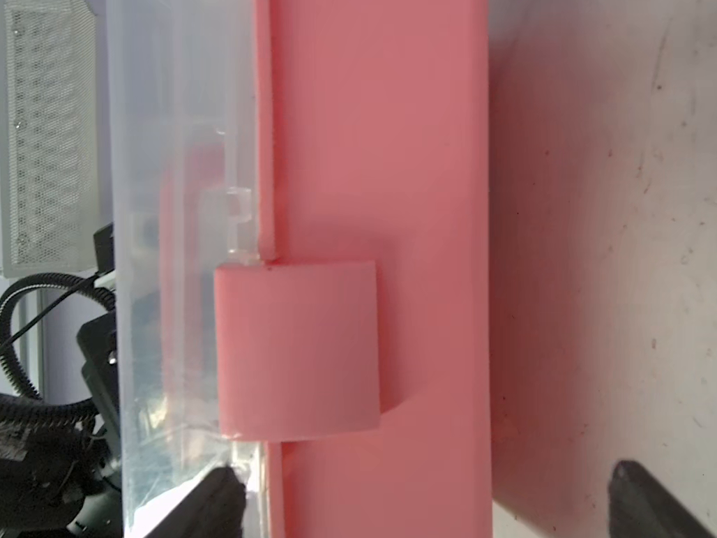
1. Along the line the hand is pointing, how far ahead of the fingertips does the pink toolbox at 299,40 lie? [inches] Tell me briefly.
The along-axis distance from the fingertips to the pink toolbox at 299,40 works out to 3.3in.
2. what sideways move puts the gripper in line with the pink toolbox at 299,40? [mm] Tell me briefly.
Laterally, the pink toolbox at 299,40 lies away from the gripper tips by 37mm left.
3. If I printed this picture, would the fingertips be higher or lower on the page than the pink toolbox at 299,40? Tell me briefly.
The fingertips are lower in the picture.
